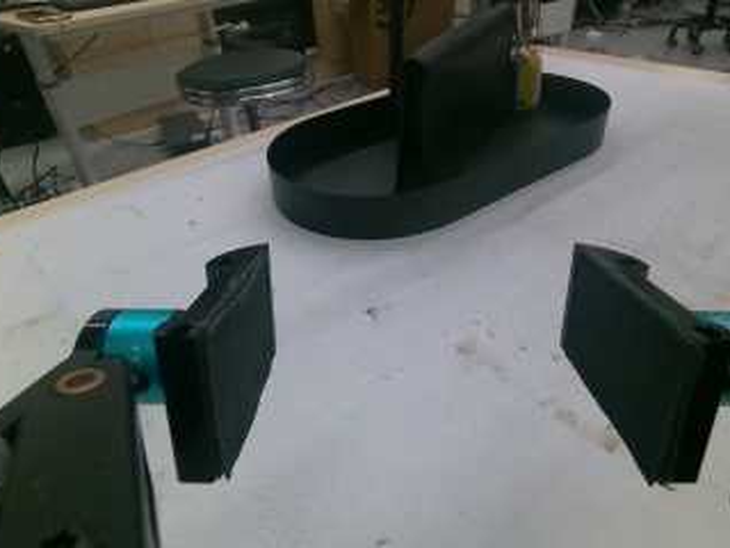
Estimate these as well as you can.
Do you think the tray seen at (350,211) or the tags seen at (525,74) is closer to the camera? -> tray
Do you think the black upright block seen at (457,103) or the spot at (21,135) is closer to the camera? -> black upright block seen at (457,103)
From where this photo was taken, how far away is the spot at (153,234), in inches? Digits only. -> 12.6
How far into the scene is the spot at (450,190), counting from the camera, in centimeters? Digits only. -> 29.4
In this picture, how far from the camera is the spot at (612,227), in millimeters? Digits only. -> 293
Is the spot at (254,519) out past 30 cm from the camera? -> no
